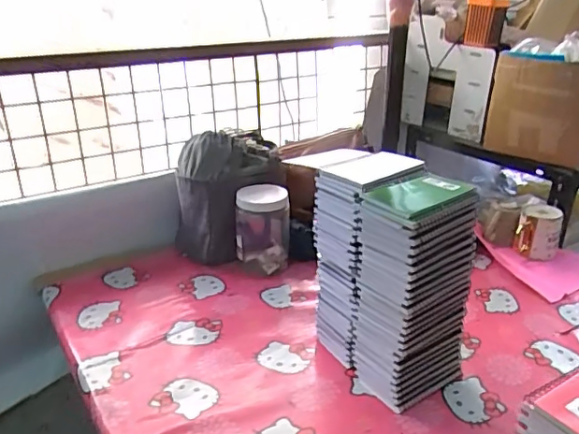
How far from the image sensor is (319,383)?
74.8cm

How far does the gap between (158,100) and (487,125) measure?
718 mm

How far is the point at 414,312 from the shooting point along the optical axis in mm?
638

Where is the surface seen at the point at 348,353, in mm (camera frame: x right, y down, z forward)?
(86, 199, 769)

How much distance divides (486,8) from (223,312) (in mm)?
853

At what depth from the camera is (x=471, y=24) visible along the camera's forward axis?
1.188m

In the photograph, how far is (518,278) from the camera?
38.81 inches

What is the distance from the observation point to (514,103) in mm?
1085

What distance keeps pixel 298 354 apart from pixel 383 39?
35.17 inches

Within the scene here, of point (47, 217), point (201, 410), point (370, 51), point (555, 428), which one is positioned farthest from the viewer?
point (370, 51)

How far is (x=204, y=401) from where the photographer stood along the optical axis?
28.43 inches

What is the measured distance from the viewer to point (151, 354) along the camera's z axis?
81.9 cm

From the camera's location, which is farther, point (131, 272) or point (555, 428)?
point (131, 272)

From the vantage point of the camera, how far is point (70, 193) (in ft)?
3.314

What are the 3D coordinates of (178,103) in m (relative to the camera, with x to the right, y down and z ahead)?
(-0.226, -0.232, 1.098)

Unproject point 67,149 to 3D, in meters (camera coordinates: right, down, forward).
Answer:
(-0.559, -0.171, 1.378)

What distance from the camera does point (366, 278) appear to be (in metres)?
0.678

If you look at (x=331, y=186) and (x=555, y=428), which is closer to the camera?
(x=555, y=428)

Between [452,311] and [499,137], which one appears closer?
[452,311]

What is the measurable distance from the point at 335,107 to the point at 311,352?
702 mm

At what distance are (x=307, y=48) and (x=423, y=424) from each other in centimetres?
86.1

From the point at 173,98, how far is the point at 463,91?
67.5cm

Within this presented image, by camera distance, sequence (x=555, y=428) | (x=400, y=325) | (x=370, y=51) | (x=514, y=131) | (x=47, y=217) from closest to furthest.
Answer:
(x=555, y=428) < (x=400, y=325) < (x=47, y=217) < (x=514, y=131) < (x=370, y=51)
